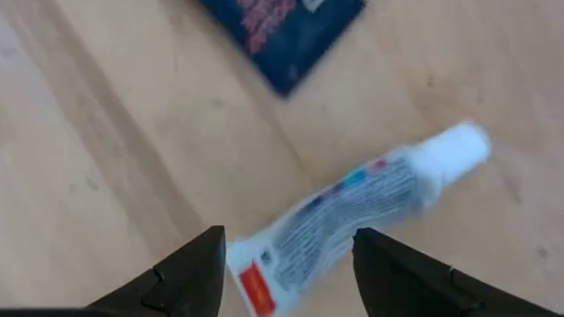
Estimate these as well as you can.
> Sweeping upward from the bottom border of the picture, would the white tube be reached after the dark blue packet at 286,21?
no
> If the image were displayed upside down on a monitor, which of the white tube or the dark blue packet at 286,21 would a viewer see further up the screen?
the white tube
